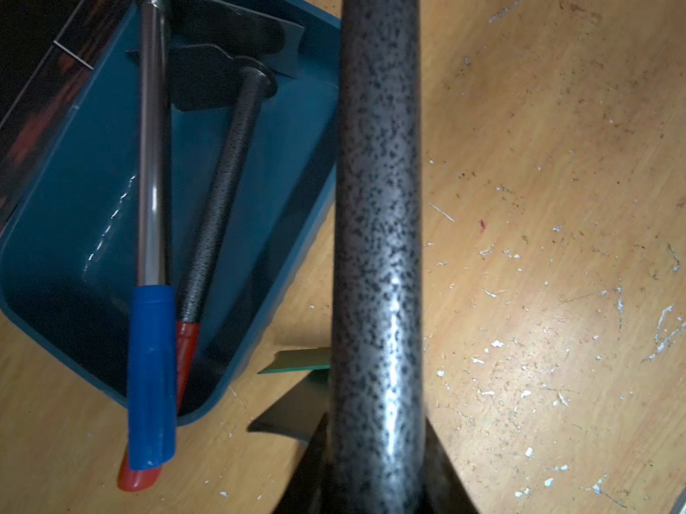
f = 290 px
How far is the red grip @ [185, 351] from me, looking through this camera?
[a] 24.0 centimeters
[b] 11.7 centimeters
[a] 24.0 centimeters
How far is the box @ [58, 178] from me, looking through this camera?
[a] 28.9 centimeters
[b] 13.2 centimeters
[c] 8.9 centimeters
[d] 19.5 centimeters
[a] 28.9 centimeters
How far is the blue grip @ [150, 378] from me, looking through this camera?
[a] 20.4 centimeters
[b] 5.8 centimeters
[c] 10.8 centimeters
[a] 20.4 centimeters
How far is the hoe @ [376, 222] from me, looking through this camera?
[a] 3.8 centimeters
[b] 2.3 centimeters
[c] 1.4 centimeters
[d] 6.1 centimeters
[d] 6.1 centimeters
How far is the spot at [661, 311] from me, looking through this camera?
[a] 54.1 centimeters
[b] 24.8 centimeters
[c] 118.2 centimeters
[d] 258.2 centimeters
[b] 24.8 centimeters
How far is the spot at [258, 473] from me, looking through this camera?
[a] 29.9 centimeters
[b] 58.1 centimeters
[a] 29.9 centimeters
